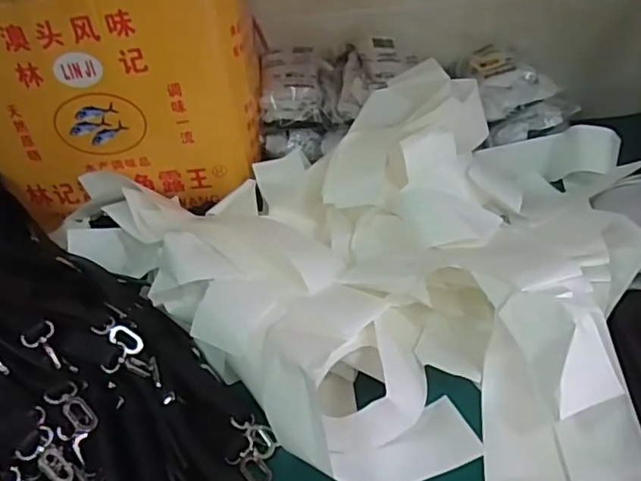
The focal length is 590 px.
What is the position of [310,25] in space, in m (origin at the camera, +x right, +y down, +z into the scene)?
(-0.015, -0.324, 0.891)

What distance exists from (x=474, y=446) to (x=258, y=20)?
0.664 meters

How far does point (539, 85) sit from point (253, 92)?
0.354m

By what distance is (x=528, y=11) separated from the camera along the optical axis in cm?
89.1

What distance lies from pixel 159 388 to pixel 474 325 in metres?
0.287

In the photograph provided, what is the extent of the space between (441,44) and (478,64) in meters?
0.165

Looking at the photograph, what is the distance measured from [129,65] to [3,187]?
229 mm

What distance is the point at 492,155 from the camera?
0.767 metres

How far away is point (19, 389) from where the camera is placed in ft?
1.422

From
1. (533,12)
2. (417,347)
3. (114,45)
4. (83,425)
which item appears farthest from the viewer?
(533,12)

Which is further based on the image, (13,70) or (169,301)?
(13,70)

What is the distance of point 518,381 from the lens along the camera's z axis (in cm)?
47.5

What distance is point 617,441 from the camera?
435 millimetres

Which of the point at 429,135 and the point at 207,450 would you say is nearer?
the point at 207,450

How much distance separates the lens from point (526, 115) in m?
0.761

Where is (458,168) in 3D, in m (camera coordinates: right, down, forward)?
(0.146, -0.077, 0.628)

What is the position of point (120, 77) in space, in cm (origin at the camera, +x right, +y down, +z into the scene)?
(-21.4, -17.3, 63.2)

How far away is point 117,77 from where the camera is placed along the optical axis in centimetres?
63.1

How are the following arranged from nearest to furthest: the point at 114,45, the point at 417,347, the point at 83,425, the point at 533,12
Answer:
the point at 83,425
the point at 417,347
the point at 114,45
the point at 533,12

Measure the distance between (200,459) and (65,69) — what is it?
427mm

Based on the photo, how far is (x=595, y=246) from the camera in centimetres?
51.6

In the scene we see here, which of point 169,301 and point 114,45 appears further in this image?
point 114,45

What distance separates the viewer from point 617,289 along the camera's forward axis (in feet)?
1.667
